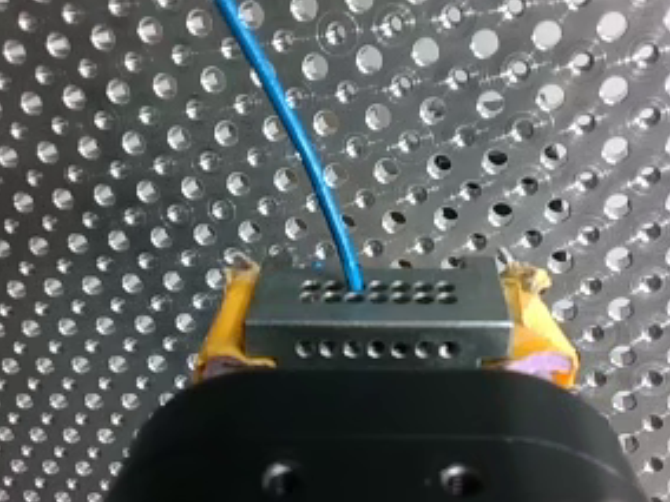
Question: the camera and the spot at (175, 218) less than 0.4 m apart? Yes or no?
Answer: yes

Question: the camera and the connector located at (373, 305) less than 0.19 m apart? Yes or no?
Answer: yes

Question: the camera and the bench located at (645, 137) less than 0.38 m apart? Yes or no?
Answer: yes

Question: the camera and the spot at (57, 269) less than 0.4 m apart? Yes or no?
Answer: yes

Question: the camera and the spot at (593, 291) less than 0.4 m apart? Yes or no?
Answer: yes

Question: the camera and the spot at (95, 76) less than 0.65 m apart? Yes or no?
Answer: yes

